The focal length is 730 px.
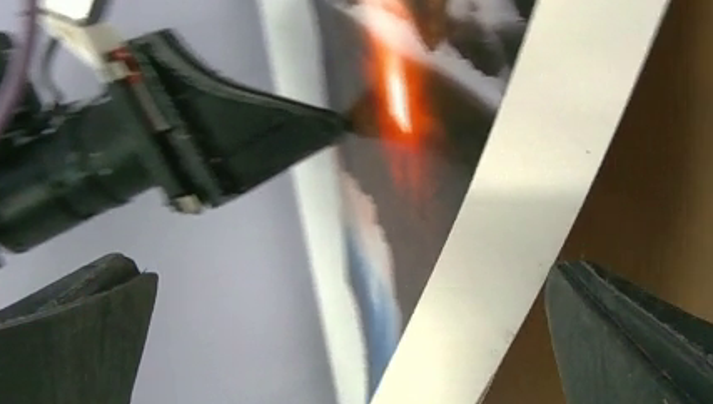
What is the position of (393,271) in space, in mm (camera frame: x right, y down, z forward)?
(21, 39, 417)

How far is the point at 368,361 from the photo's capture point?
52.5cm

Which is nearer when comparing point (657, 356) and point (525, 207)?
point (657, 356)

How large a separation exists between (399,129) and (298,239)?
323 millimetres

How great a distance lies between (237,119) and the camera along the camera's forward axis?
1.265 feet

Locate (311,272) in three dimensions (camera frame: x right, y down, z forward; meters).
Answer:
(-0.041, 0.065, 0.675)

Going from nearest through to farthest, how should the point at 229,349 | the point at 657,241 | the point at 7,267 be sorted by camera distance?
the point at 657,241
the point at 7,267
the point at 229,349

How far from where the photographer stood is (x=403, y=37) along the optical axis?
323mm

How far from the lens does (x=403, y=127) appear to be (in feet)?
1.148

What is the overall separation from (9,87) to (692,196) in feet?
1.133

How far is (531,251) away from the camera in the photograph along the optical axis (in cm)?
15.0

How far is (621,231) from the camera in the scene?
0.692ft

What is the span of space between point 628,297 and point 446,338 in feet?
0.200

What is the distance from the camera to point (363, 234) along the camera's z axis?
45.6 cm

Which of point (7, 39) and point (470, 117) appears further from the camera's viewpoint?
point (7, 39)

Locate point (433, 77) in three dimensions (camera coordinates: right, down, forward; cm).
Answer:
(3.2, -5.2, 30.4)

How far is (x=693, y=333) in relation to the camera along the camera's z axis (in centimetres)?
10.0

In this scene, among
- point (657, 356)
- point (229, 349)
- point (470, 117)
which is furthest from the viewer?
point (229, 349)

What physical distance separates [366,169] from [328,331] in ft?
0.823

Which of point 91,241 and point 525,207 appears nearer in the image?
point 525,207

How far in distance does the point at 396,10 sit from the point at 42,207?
0.226 m

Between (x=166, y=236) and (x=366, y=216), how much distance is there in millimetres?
246

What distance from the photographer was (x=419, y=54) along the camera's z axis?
310mm
